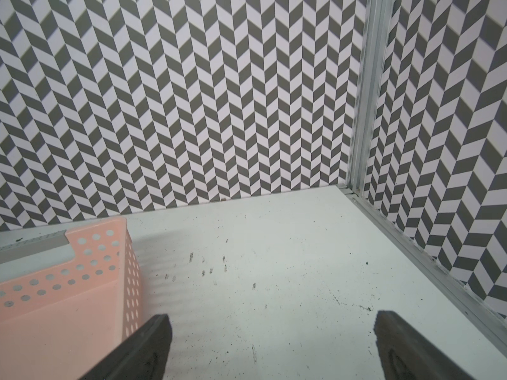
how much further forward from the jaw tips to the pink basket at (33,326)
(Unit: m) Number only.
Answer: 0.091
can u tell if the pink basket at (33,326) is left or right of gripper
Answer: left
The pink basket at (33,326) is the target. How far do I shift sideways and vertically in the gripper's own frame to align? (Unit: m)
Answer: 0.255 to the left; 0.144 down
